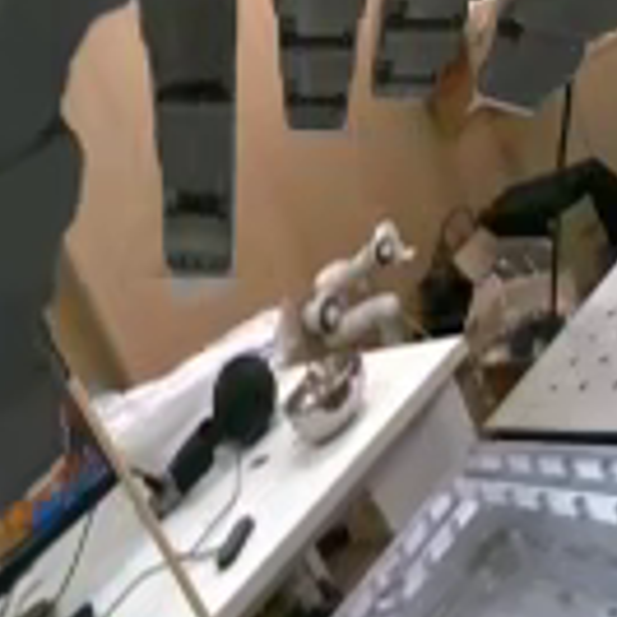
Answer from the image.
Input: I'm wondering how far the point at (480, 331) is from the point at (141, 531). Give it in feet.
Output: 5.5 feet
Input: How far away does the point at (345, 447) sit from the point where this was shot? Give it in feet.
Output: 2.5 feet
Input: Could you estimate how far the point at (262, 146) is from the camera? Give it in feet.
Output: 9.9 feet
Input: What is the depth value of the point at (271, 396)? Give it in feet.
Output: 3.3 feet
Input: dist the point at (271, 396) to the point at (345, 447)? Give it in feet.
Output: 0.9 feet
